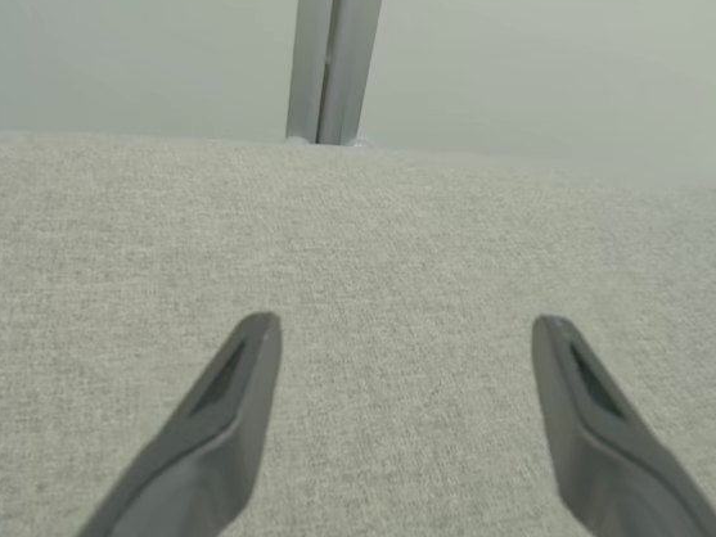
**Question:** Does point (685, 278) lie beyond 53 centimetres of the camera? Format: JSON
**Answer:** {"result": false}

**Question:** How much greater is the camera distance to point (486, 90) than to point (323, 235)? [centimetres] Format: JSON
**Answer:** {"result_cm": 42.1}

**Question:** I'd like to know how much farther point (237, 153) is than point (300, 382) from where the camera is. [centimetres] Format: JSON
**Answer:** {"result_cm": 13.9}

